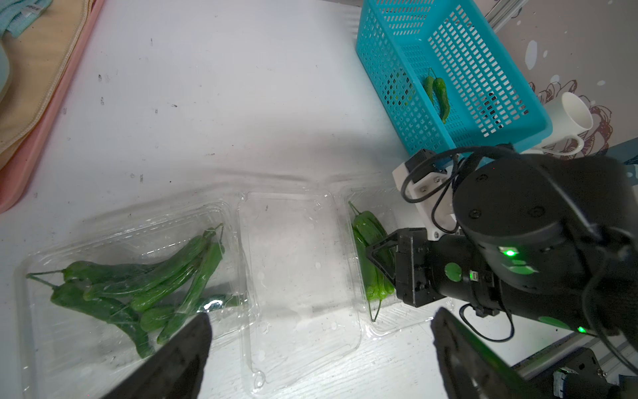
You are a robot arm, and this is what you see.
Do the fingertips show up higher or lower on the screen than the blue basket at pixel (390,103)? The fingertips are lower in the 2D image.
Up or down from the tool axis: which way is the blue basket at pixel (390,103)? Move up.
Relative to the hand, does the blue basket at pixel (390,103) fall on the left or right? Right, that's it.
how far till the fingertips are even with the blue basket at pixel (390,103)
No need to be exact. I'd say 37 centimetres.
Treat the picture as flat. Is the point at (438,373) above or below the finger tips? The point at (438,373) appears below the finger tips in the picture.
